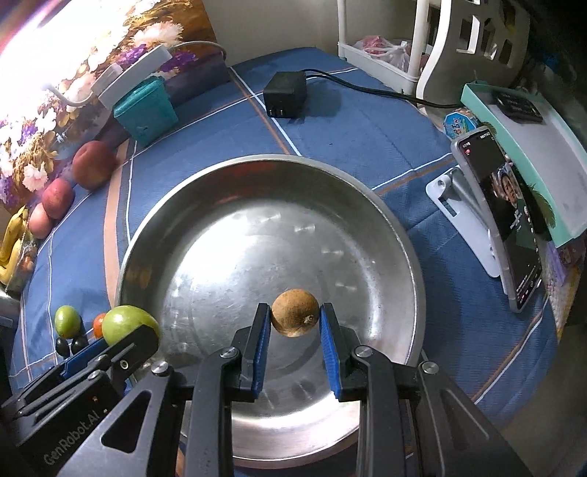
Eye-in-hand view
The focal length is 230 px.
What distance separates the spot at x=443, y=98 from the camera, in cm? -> 21.4 cm.
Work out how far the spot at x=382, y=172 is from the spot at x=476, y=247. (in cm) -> 11.5 cm.
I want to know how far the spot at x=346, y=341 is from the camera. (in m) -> 0.088 m.
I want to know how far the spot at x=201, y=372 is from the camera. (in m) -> 0.065 m.
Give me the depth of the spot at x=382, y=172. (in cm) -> 19.4 cm.
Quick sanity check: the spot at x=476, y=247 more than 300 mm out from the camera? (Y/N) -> N.
